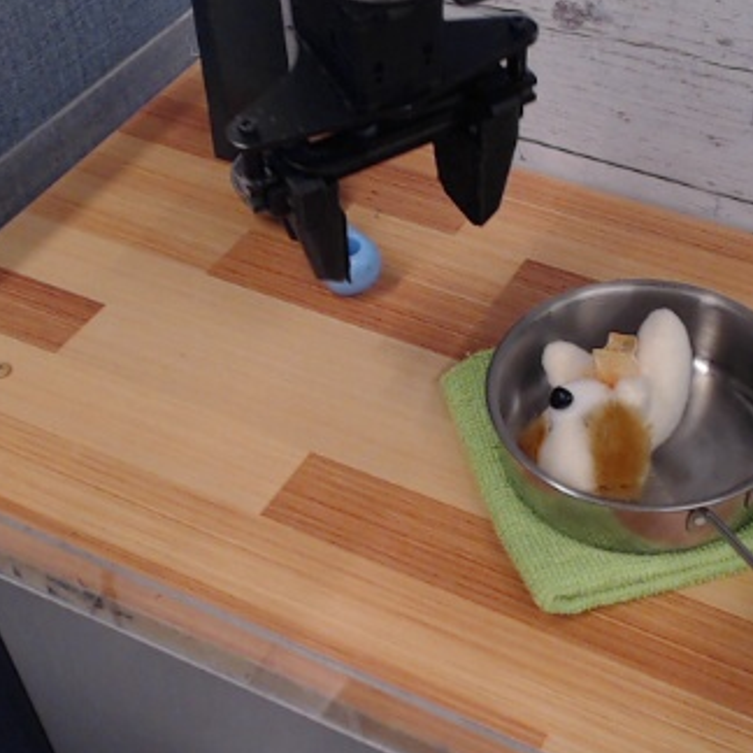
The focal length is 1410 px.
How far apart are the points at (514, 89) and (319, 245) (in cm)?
7.7
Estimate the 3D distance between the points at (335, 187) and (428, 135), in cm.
3.8
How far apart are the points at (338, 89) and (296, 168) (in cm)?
2.6
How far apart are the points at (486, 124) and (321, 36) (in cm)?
5.8
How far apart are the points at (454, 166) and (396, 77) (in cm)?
6.9
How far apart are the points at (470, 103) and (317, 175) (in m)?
0.057
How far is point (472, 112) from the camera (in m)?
0.439
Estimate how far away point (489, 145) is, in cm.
44.3
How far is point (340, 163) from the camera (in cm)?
42.7
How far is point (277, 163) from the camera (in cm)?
41.4
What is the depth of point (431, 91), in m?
0.416
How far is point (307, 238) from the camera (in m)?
0.429
